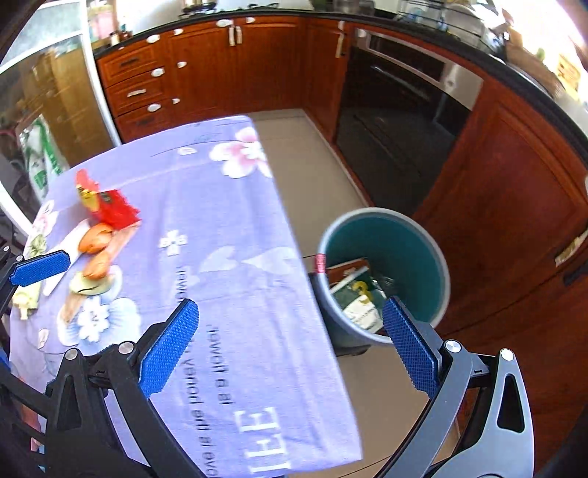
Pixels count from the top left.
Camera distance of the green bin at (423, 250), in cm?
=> 36.7
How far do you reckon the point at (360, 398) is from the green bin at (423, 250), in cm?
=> 51.7
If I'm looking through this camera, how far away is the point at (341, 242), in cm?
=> 41.7
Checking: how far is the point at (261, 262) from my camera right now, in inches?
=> 10.1
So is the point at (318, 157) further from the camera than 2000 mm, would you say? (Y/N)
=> N
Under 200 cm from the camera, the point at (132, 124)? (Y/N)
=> Y
